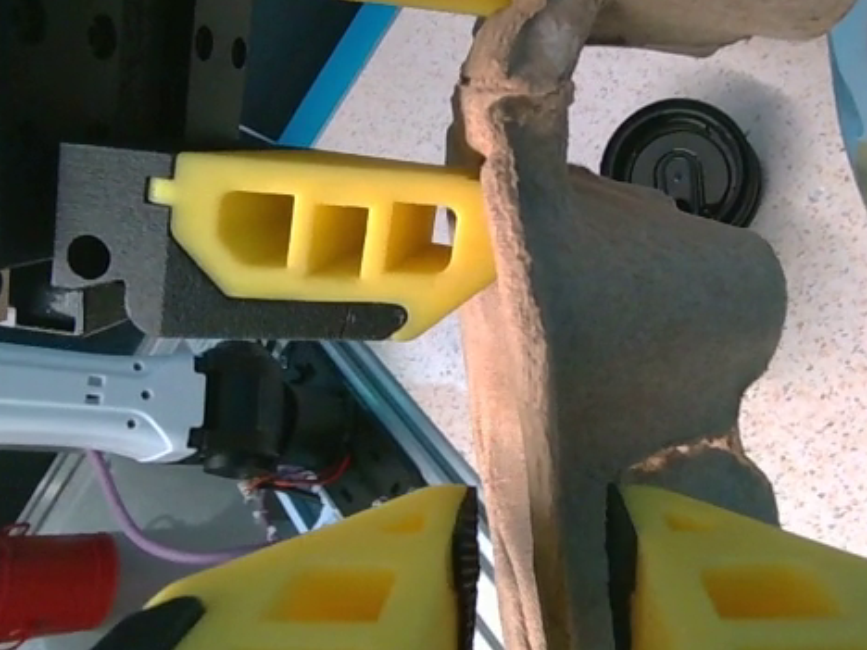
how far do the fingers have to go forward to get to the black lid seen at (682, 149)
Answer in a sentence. Along the tool axis, the black lid seen at (682, 149) sits beyond the tool tip by 0.356 metres.
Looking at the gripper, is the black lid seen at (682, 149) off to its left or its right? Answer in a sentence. Compared with the jaws, the black lid seen at (682, 149) is off to the right.
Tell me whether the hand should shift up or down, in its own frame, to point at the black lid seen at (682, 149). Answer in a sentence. In gripper coordinates, pointing straight at the black lid seen at (682, 149) requires the gripper to move down.
